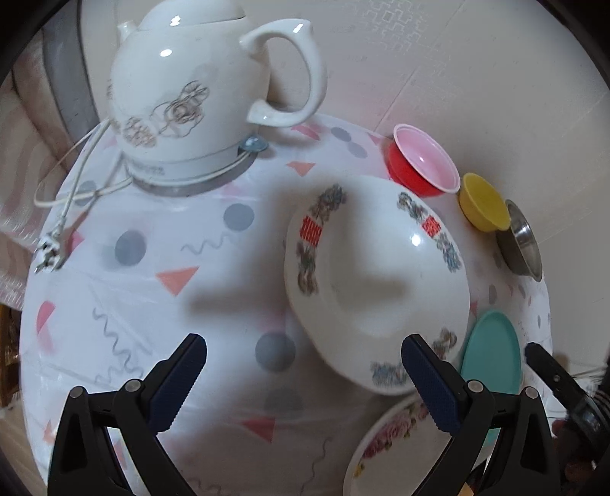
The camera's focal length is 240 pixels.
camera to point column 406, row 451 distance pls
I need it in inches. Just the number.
6.1
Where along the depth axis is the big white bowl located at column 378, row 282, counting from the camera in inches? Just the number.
8.2
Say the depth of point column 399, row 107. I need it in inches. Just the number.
10.3
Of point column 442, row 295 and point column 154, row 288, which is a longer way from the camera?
point column 442, row 295
